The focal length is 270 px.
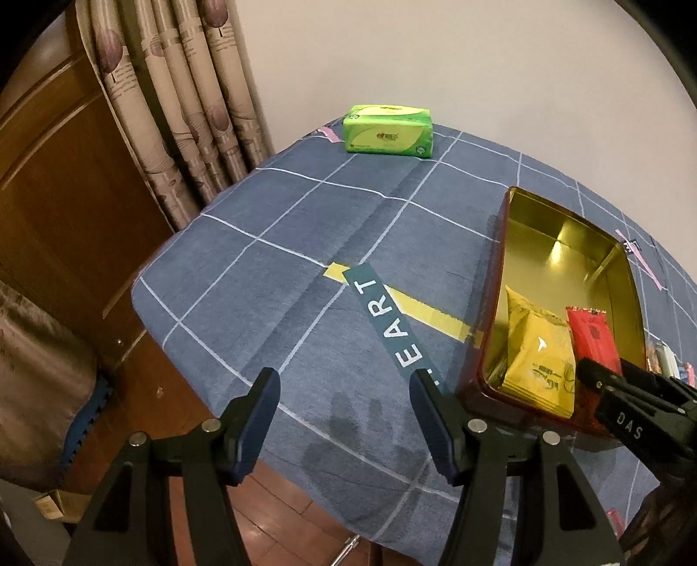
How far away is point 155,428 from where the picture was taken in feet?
2.118

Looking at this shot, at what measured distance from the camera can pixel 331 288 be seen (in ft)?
0.780

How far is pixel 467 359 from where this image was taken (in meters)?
0.187

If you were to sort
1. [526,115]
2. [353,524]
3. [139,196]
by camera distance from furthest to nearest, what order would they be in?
[139,196], [526,115], [353,524]

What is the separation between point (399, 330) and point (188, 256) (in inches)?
10.15

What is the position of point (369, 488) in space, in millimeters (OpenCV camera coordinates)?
(17, 127, 148)

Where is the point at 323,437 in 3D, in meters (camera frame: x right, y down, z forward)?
(-0.014, 0.096, 0.170)

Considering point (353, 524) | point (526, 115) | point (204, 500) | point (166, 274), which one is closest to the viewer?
point (204, 500)

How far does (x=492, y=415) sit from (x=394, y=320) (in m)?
0.109

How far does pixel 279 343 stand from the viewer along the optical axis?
0.698ft

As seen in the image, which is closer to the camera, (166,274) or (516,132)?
(166,274)

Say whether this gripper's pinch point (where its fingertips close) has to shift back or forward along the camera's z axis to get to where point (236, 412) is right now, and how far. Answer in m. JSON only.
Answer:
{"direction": "back", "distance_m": 0.050}

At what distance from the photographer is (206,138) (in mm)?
596

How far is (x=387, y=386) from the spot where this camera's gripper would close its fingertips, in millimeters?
71

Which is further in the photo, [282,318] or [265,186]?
[265,186]

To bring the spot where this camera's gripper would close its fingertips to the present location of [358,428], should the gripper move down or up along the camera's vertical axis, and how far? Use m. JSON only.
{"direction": "down", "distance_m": 0.055}

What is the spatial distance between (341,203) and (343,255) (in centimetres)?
8.8

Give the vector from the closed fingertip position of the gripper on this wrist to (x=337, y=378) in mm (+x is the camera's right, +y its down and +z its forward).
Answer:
(-5, 23, 63)

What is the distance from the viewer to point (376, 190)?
0.315 metres

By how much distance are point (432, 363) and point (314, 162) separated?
34.1 centimetres

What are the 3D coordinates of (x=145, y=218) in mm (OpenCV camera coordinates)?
(-576, -239, 592)

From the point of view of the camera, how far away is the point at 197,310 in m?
0.240

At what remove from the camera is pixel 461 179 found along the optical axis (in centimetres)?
32.3

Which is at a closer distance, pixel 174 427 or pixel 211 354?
pixel 211 354

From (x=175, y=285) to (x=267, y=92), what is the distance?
69.2cm

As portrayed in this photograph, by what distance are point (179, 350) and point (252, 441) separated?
0.630ft

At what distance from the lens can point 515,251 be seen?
24.6cm
